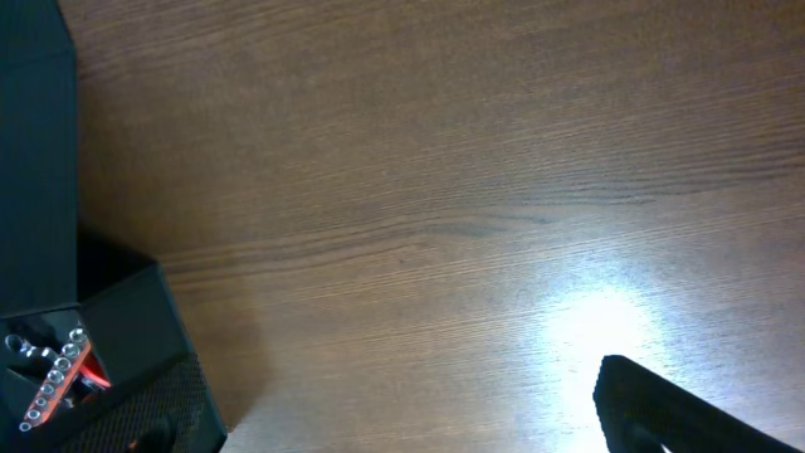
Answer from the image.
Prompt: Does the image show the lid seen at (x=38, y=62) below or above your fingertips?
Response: In the image, the lid seen at (x=38, y=62) is above the fingertips.

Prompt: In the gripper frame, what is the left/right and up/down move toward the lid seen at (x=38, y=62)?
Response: It's 10.2 inches to the left and 2.2 inches up in the gripper's frame.

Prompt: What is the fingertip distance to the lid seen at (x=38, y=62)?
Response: Close to 14.1 inches.

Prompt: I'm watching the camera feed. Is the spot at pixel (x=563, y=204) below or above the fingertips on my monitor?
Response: The spot at pixel (x=563, y=204) appears above the fingertips in the frame.

